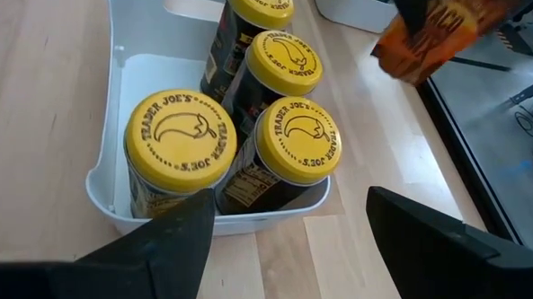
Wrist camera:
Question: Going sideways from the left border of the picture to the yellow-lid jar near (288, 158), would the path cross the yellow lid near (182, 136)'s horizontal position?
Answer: Yes

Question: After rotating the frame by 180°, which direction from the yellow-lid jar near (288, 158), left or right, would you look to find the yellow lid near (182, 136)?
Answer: Right

